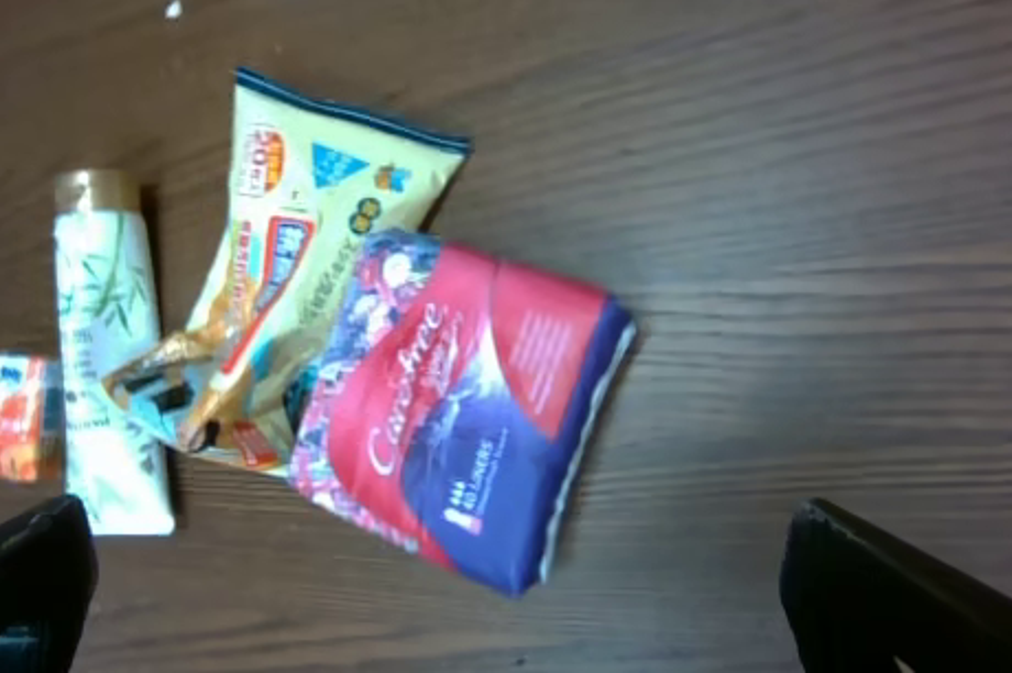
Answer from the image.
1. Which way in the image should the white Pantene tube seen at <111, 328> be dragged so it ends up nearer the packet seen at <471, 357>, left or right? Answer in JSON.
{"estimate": "right"}
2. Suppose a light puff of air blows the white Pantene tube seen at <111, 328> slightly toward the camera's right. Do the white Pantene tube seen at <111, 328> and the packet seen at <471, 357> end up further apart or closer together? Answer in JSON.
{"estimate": "closer together"}
